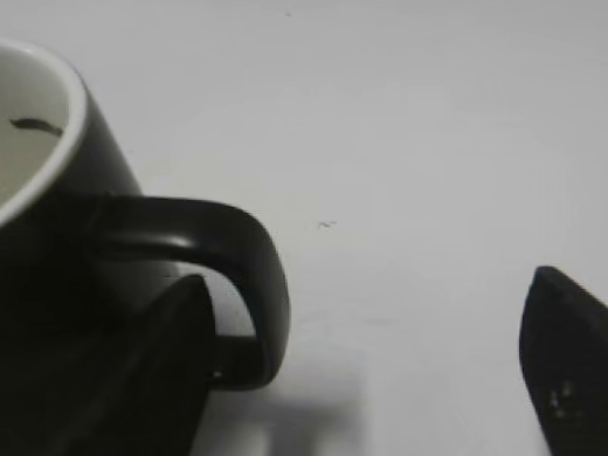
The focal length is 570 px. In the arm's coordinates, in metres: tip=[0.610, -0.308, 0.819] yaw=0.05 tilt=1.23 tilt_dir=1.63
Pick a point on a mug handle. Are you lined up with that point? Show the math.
Mug handle: at (219, 237)
Where the gripper would land if lowered vertically: (370, 420)
Gap right in the image ≈ -0.027 m
Gap up in the image ≈ 0.000 m
Image right, in the arm's axes = (cos(yaw), sin(yaw)) = (cos(0.05), sin(0.05)) = (0.999, 0.050)
Image up, in the arm's axes = (-sin(yaw), cos(yaw)) = (-0.050, 0.999)
Move = gap right × image right + gap up × image up = -0.027 × (0.999, 0.050) + 0.000 × (-0.050, 0.999) = (-0.027, -0.001) m
New position = tip + move = (0.610, -0.308) + (-0.027, -0.001) = (0.583, -0.309) m
Distance to move = √((-0.027)² + (-0.001)²) = 0.027 m
Lined up (within 0.02 m)? 0.027 ≥ 0.02, so no
